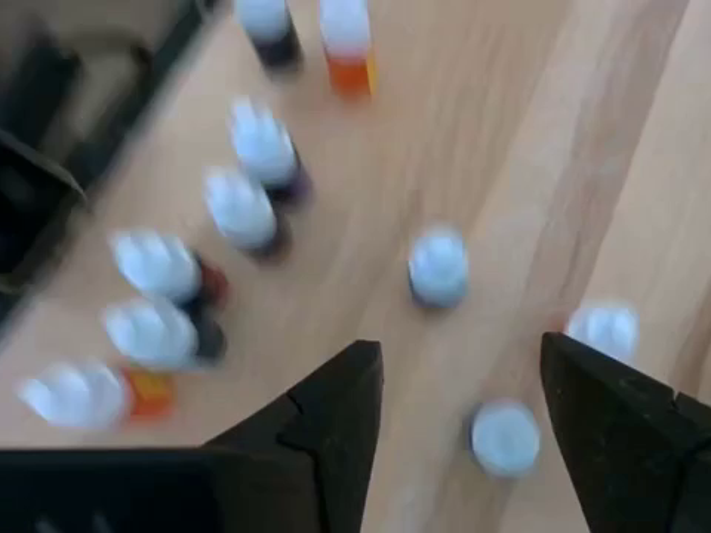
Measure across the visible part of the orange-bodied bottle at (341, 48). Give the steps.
Real size ~ 1.6 cm
Edges: (324, 51), (370, 45)
Apparent size = sqrt((370 - 324)**2 + (51 - 45)**2) = 46 px
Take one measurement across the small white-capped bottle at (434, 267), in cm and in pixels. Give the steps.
Real size ~ 1.7 cm
Edges: (409, 267), (467, 267)
Apparent size = 467 - 409 = 58 px
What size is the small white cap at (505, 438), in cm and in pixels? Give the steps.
Real size ~ 2.0 cm
Edges: (505, 400), (505, 475)
Apparent size = 475 - 400 = 75 px
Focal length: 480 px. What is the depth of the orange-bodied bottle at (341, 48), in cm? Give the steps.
Distance = focal length * real size / apparent size = 480 * 1.6 / 46 = 16.7 cm
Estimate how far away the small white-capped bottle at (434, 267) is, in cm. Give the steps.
Distance = focal length * real size / apparent size = 480 * 1.7 / 58 = 14.1 cm
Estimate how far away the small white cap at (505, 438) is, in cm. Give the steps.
Distance = focal length * real size / apparent size = 480 * 2.0 / 75 = 12.8 cm
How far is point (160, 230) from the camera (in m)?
0.180
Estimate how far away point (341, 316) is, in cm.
17.2
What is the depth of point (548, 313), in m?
0.172
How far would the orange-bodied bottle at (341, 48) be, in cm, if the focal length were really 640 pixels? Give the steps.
Distance = focal length * real size / apparent size = 640 * 1.6 / 46 = 22.3 cm
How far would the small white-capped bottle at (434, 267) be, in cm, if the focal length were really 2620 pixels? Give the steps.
Distance = focal length * real size / apparent size = 2620 * 1.7 / 58 = 76.8 cm
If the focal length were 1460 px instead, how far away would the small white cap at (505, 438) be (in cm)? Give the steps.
Distance = focal length * real size / apparent size = 1460 * 2.0 / 75 = 38.9 cm
